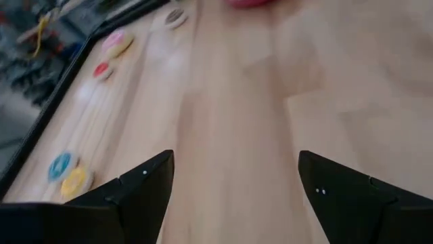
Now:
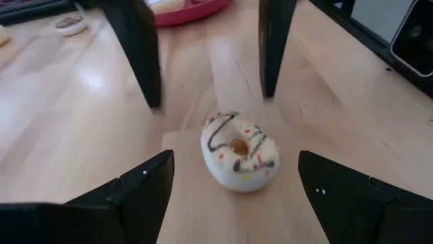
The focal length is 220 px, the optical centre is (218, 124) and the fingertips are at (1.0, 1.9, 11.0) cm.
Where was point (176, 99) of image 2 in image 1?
[288, 68]
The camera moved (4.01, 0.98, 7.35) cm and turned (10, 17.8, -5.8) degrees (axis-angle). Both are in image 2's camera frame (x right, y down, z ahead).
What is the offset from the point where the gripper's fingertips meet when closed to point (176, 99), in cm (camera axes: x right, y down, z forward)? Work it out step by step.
In image 1: (288, 68)
Lens distortion: small
Without the rotation = (288, 68) rotated by (-10, -17.8, 5.8) degrees = (220, 113)
Parallax in x = 220 − 176 = 44 px
Pixels from centre = 220 − 218 = 2 px
Depth = (focal length × move right − pixels from centre × move ahead) ÷ parallax = (220 × 4.01 − 2 × 7.35) ÷ 44 = (882.2 − 14.7) ÷ 44 = 867.5 ÷ 44 = 19.7 cm
Right of the camera = (x − centre x) × depth ÷ focal length = (176 − 218) × 19.7 ÷ 220 = -3.8 cm
Down from the camera = (y − centre y) × depth ÷ focal length = (99 − 124) × 19.7 ÷ 220 = -2.2 cm
From the fingertips = (right, down, depth) − fingertips = (-3.8, -2.2, 19.7) − (1.0, 1.9, 11.0) = (-4.8, -4.1, 8.7) cm
Between the fingers? no
